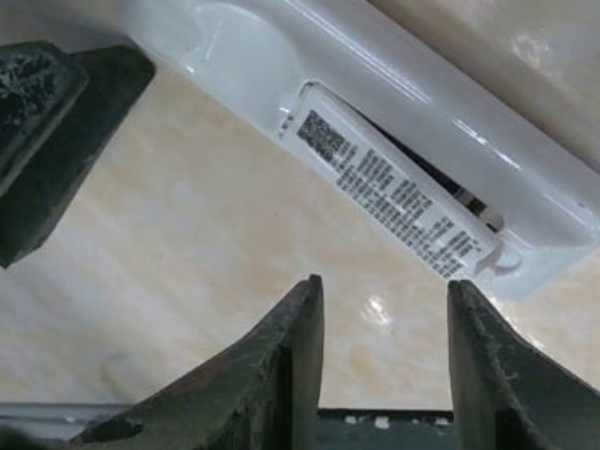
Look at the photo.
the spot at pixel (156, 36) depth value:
17.3 centimetres
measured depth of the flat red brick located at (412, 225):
can't see any flat red brick
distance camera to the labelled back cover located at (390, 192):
16.3 centimetres
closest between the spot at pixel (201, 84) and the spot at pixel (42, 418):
the spot at pixel (201, 84)
